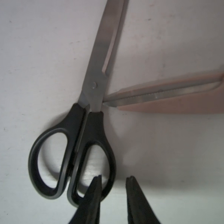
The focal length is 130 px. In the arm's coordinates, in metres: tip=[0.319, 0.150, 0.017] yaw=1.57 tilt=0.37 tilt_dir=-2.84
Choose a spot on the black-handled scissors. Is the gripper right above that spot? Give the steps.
Black-handled scissors: at (84, 136)
Spot straight below the gripper: (112, 182)
Offset right in the image ~ -0.021 m
Offset up in the image ~ 0.033 m
Image right, in the arm's axes = (cos(yaw), sin(yaw)) = (cos(1.57), sin(1.57)) = (0.001, 1.000)
Image up, in the arm's axes = (-sin(yaw), cos(yaw)) = (-1.000, 0.001)
Move = offset right * image right + offset up * image up = -0.021 * (0.001, 1.000) + 0.033 * (-1.000, 0.001) = (-0.033, -0.021) m
Goal = tip + move = (0.319, 0.150) + (-0.033, -0.021) = (0.286, 0.129) m
Distance to move = sqrt((-0.033)**2 + (-0.021)**2) = 0.039 m
Lined up (within 0.02 m)? 0.039 >= 0.02, so no
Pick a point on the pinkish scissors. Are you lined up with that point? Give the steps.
Pinkish scissors: at (184, 97)
Spot straight below the gripper: (112, 182)
Offset right in the image ~ 0.049 m
Offset up in the image ~ 0.061 m
Image right, in the arm's axes = (cos(yaw), sin(yaw)) = (cos(1.57), sin(1.57)) = (0.001, 1.000)
Image up, in the arm's axes = (-sin(yaw), cos(yaw)) = (-1.000, 0.001)
Move = offset right * image right + offset up * image up = 0.049 * (0.001, 1.000) + 0.061 * (-1.000, 0.001) = (-0.061, 0.049) m
Goal = tip + move = (0.319, 0.150) + (-0.061, 0.049) = (0.258, 0.199) m
Distance to move = sqrt((-0.061)**2 + 0.049**2) = 0.078 m
Lined up (within 0.02 m)? 0.078 >= 0.02, so no
